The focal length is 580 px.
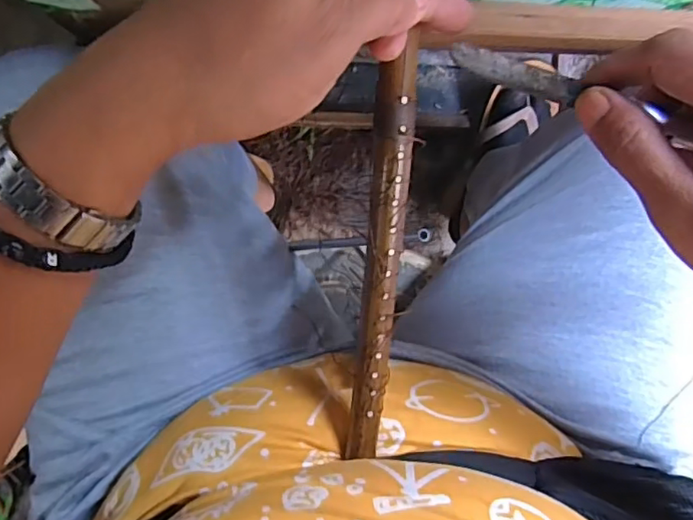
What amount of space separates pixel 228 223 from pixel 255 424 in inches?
5.77

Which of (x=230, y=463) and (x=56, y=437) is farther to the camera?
(x=56, y=437)

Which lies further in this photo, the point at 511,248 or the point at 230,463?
the point at 511,248

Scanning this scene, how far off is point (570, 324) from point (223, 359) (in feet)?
0.757

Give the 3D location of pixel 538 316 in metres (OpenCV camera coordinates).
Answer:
(0.130, 0.038, 0.392)

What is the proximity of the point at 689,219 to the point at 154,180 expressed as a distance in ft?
1.003

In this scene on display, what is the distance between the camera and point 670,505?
37.1cm

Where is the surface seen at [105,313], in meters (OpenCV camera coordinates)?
(-0.151, 0.033, 0.361)

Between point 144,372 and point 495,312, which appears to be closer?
point 144,372

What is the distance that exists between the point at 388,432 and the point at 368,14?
22.8 cm

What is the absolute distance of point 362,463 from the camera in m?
0.283

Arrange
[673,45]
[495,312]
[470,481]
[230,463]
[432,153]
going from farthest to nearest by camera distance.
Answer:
[432,153], [495,312], [230,463], [470,481], [673,45]

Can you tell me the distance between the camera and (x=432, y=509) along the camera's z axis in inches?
10.25

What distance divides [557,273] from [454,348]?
3.44 inches

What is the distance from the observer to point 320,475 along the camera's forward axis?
0.910ft

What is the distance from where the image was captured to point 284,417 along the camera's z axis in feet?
1.077

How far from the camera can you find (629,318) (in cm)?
38.2

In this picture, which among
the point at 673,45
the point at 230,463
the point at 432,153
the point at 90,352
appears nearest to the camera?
the point at 673,45

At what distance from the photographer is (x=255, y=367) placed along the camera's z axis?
15.08 inches

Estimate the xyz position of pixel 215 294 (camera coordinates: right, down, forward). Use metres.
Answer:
(-0.087, 0.023, 0.383)

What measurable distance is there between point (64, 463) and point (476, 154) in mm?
617

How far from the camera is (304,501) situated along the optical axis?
0.264m

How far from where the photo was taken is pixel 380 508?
0.852 ft
